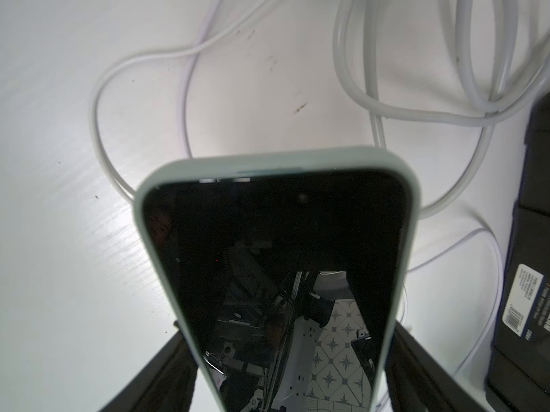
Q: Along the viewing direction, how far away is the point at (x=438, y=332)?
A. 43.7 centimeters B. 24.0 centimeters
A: B
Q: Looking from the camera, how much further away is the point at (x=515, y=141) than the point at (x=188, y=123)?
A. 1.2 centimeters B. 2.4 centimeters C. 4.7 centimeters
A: C
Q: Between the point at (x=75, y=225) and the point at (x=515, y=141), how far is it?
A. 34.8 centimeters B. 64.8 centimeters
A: A
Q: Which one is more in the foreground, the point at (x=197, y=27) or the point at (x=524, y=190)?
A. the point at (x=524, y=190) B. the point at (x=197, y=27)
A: B
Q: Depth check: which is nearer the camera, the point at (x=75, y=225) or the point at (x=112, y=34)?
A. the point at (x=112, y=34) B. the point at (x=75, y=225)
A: A
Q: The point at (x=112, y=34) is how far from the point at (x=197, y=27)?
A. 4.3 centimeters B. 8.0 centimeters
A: A
